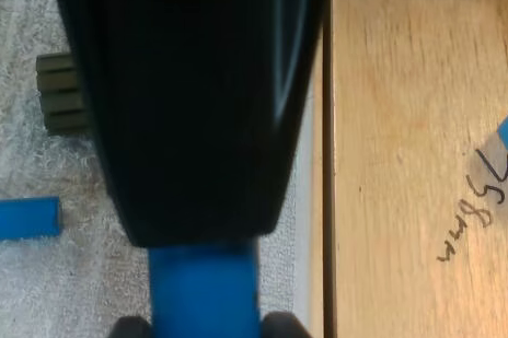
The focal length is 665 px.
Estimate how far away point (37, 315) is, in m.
0.30
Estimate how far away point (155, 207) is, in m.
0.07
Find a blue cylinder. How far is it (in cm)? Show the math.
Pixel: (203, 307)
Edge pixels: (155, 332), (258, 327)
Apparent size = √((258 − 155)² + (332 − 327)²) = 103 px
True size ≈ 1.4 cm
Distance from the camera = focal length × true size ÷ apparent size = 665 × 1.4 ÷ 103 = 9.0 cm
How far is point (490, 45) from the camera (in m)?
0.36
